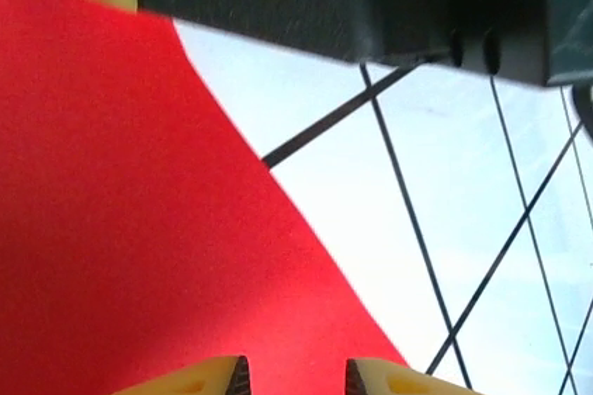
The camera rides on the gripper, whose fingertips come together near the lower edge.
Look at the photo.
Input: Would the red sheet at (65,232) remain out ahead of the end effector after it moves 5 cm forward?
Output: No
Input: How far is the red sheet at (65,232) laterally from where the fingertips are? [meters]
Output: Should be 0.045 m to the left.
